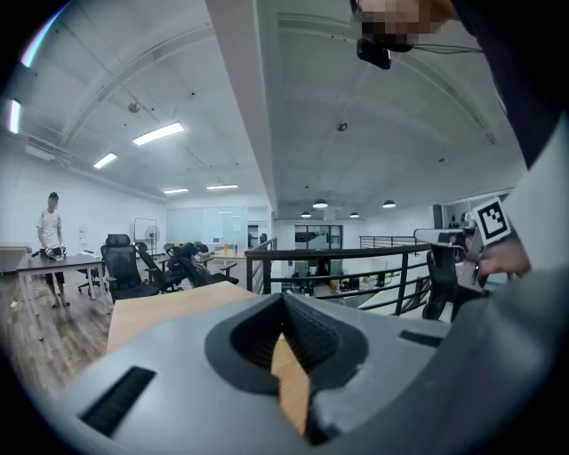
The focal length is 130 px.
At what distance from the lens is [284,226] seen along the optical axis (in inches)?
316.27

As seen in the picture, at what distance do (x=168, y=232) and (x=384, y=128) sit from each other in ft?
26.942

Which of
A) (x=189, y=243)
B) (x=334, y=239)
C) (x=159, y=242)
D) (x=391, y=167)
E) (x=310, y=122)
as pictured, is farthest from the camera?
(x=334, y=239)

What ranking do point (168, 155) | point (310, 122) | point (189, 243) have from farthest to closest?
1. point (168, 155)
2. point (310, 122)
3. point (189, 243)

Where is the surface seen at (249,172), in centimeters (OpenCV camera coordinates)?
(-135.9, -215.7, 496.2)

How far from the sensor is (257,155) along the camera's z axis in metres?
1.576

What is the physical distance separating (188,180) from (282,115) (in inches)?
188.98

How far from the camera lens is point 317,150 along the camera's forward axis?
352.4 cm

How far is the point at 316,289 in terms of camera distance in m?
7.888

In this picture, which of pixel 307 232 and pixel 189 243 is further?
pixel 307 232

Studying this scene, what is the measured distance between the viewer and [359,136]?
2.740 metres

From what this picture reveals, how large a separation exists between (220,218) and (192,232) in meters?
1.330

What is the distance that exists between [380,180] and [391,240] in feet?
10.056

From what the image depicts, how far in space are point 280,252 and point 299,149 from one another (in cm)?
350.8

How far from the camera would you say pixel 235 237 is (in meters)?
5.267

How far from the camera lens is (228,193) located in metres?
5.357

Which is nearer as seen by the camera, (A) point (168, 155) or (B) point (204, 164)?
(A) point (168, 155)

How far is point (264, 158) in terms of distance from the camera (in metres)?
1.669

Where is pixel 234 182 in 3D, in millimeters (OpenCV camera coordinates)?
(-2041, -1851, 5167)

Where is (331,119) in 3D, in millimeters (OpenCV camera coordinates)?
(1020, -2342, 2346)

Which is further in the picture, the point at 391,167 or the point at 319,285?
the point at 319,285

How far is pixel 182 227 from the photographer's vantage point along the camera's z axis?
490.9 cm

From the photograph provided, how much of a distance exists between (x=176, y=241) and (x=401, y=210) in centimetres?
1049.0
